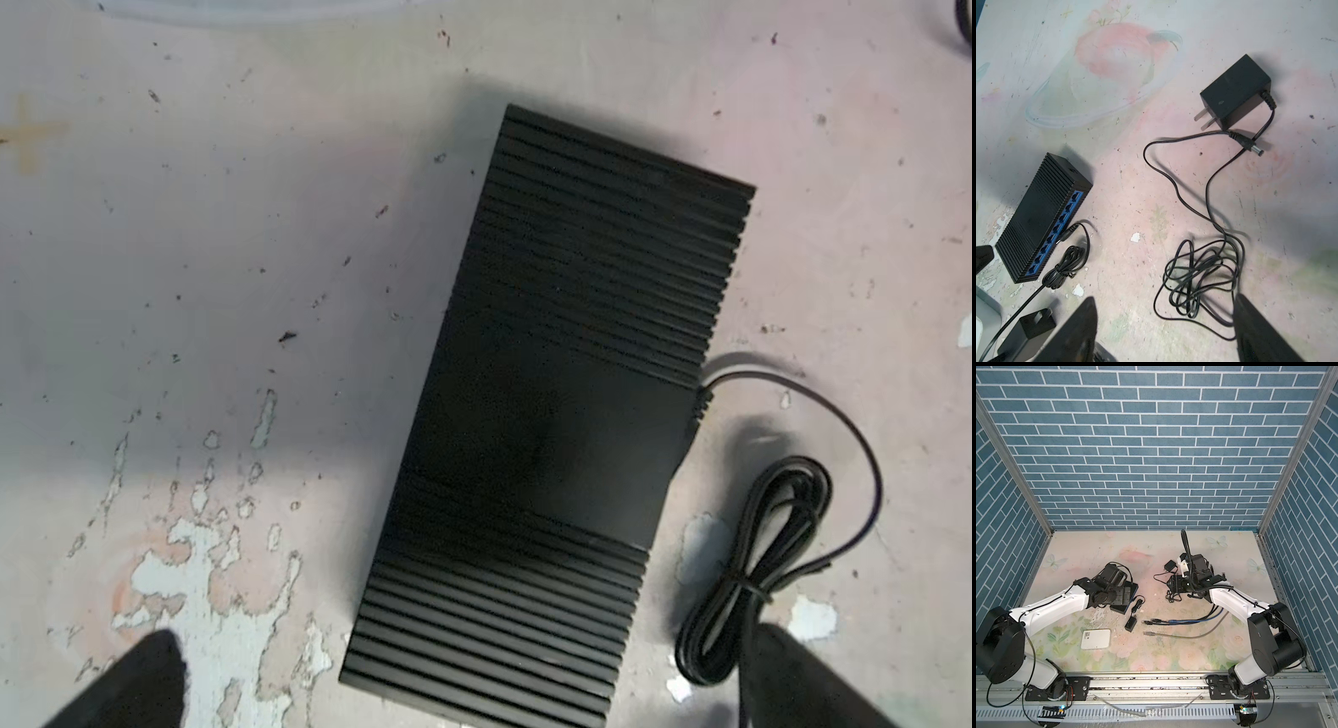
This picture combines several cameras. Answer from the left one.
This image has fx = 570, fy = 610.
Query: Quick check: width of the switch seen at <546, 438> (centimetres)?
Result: 6.6cm
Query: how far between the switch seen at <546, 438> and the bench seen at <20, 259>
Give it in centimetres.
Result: 16.1cm
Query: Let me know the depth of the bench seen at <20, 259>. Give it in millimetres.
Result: 169mm
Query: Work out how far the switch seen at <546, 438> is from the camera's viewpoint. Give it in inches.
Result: 5.6in
